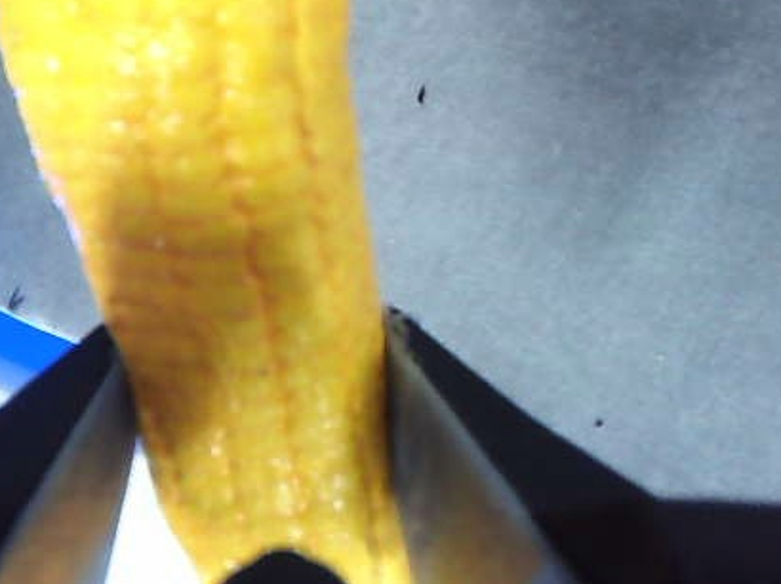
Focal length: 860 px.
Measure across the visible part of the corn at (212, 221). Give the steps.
Physical span ≈ 3.8 cm
Edges: (74, 236), (364, 205)
Span in the image = √((364 - 74)² + (236 - 205)²) = 292 px
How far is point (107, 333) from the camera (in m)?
0.119
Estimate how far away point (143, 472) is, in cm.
8.3
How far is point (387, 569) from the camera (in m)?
0.069
